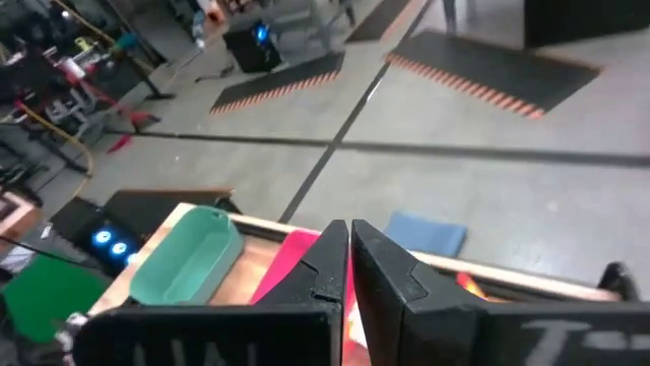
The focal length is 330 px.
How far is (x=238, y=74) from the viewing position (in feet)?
13.708

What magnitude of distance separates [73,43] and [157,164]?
2405 millimetres

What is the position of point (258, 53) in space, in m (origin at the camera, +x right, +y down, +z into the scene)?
(-0.752, -1.505, 3.835)

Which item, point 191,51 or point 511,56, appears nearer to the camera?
point 511,56

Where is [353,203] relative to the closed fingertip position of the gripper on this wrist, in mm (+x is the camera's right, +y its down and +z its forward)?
(161, 98, 1742)

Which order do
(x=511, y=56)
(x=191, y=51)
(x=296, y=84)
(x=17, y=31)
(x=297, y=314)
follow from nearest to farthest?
1. (x=297, y=314)
2. (x=511, y=56)
3. (x=296, y=84)
4. (x=17, y=31)
5. (x=191, y=51)

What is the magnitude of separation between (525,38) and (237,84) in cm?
296.3

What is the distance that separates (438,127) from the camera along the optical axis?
203.0 cm

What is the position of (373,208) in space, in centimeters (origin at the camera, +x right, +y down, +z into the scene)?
(26.7, 13.9, 176.6)

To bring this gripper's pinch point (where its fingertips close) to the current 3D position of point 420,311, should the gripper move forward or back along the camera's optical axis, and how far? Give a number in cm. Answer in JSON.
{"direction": "back", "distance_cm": 5.5}

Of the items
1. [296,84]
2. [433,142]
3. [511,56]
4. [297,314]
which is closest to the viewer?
[297,314]

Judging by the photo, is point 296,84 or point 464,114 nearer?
point 464,114

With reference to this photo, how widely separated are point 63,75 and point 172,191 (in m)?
2.674

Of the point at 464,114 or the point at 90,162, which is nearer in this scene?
the point at 464,114

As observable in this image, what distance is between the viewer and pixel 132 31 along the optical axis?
178.44 inches

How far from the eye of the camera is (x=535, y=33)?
211.4 centimetres

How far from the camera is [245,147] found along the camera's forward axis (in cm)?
278.4

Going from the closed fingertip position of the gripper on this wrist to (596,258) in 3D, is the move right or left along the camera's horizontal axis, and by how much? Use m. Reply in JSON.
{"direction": "right", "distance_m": 0.978}

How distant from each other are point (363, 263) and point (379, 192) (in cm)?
177.9

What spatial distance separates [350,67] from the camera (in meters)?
3.084

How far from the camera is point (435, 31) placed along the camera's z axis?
114.67 inches

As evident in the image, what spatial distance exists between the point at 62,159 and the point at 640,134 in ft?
17.505

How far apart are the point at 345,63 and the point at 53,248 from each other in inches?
105.07

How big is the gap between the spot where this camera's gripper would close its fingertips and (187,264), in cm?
69.8

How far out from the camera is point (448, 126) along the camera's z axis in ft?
6.550

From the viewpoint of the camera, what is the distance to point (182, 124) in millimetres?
3730

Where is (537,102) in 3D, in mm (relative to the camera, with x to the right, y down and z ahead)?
(1207, -453, 1841)
